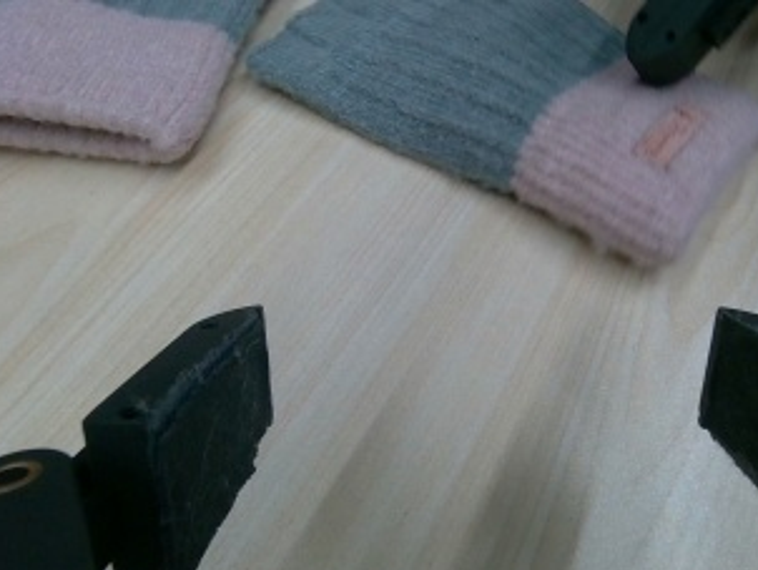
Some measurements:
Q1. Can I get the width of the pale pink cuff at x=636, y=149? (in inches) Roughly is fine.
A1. 2 in

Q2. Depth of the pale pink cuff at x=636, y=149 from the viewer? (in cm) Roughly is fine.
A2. 16 cm

